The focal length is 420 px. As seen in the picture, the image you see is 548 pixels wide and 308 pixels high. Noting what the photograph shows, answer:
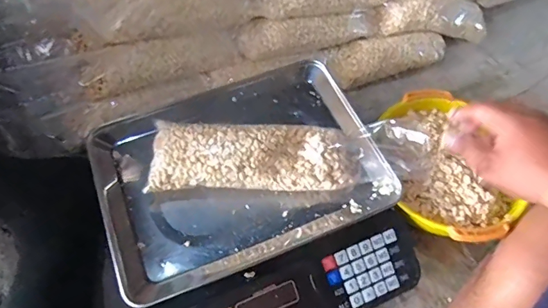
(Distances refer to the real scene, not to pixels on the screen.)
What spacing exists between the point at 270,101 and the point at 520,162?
0.30 meters

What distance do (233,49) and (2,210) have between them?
0.39m

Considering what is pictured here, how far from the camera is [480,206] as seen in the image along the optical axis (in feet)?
1.72

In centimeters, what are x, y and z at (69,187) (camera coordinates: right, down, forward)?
(-28.3, 4.6, 57.8)

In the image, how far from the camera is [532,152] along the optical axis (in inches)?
15.67

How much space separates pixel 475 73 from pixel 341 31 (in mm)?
254

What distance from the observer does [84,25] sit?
604 mm

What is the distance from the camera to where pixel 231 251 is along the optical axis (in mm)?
465

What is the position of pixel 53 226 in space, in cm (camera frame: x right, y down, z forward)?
(-28.8, 9.4, 54.7)

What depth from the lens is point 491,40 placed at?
79.6 centimetres

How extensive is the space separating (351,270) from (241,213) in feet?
0.48

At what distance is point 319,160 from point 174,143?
16.5 centimetres

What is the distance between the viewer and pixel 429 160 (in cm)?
54.8

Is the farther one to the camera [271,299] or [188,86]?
[188,86]

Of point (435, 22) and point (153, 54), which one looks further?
point (435, 22)

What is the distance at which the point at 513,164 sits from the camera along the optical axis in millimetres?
408

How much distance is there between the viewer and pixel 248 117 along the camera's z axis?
55.9 centimetres

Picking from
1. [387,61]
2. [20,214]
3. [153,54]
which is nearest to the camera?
[20,214]

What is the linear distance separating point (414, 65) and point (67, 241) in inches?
24.15

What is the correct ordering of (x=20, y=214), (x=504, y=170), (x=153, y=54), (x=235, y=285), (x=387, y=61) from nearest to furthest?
(x=504, y=170), (x=235, y=285), (x=20, y=214), (x=153, y=54), (x=387, y=61)

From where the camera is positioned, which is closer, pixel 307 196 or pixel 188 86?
pixel 307 196

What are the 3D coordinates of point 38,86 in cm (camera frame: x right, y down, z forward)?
(-33.0, -9.5, 58.8)

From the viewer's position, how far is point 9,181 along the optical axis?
1.762ft
